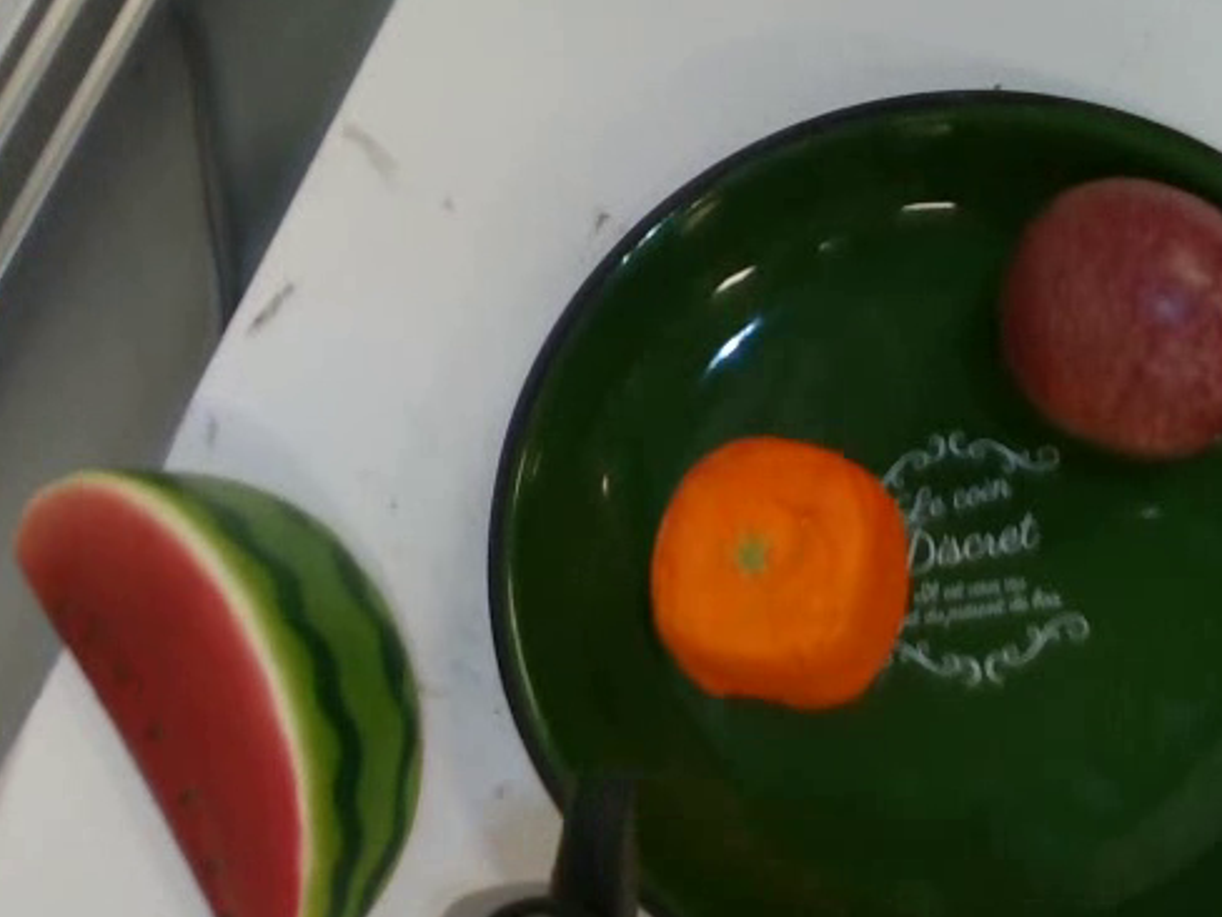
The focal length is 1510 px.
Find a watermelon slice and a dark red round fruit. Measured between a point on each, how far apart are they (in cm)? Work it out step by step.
Watermelon slice: pixel (221, 705), depth: about 36.7 cm
Dark red round fruit: pixel (1140, 314), depth: about 33.6 cm
Offset across the image: about 23.0 cm
Depth offset = 36.7 - 33.6 = 3.1 cm
Total distance = sqrt(offset across the image^2 + depth offset^2) = sqrt(23.0^2 + 3.1^2) = 23.2 cm
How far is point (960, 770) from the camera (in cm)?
37.1
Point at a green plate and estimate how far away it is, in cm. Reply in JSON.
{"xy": [1135, 762], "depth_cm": 36.3}
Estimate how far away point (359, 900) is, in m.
0.381
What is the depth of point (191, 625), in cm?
36.9
